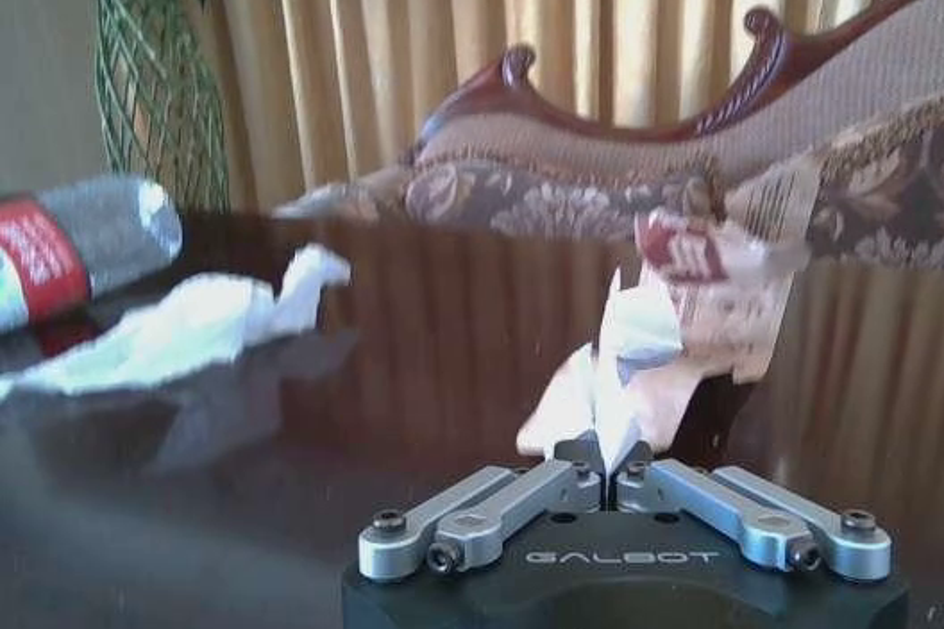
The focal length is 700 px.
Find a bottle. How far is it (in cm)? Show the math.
Position in the image: (84, 240)
Opposite edges: (68, 187), (94, 295)
Span in pixels = sqrt((94 - 68)^2 + (295 - 187)^2) = 111 px
Physical span ≈ 6.4 cm
Distance = focal length * physical span / span in pixels = 700 * 6.4 / 111 = 40.4 cm
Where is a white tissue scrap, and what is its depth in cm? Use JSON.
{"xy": [211, 317], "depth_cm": 32.3}
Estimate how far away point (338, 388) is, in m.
0.32
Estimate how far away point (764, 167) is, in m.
1.50
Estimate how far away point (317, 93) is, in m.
2.47
